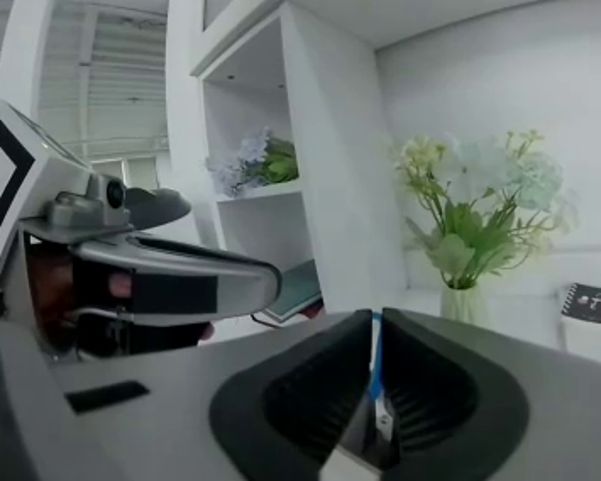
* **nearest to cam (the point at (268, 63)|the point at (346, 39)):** the point at (346, 39)
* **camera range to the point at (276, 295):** 16.0 cm
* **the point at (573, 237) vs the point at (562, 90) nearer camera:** the point at (562, 90)
